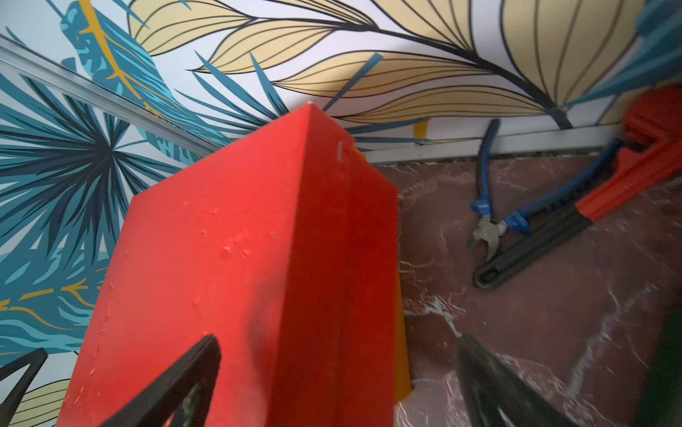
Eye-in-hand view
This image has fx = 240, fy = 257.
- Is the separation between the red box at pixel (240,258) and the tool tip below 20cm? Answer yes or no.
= Yes
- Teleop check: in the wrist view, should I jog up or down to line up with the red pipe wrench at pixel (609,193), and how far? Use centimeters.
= up 0.9
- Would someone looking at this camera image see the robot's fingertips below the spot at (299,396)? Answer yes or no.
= No
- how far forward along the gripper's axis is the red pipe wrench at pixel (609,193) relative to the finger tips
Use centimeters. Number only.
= 12.9
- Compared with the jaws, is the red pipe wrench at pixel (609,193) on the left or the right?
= right
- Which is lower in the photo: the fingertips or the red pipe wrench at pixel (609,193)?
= The fingertips
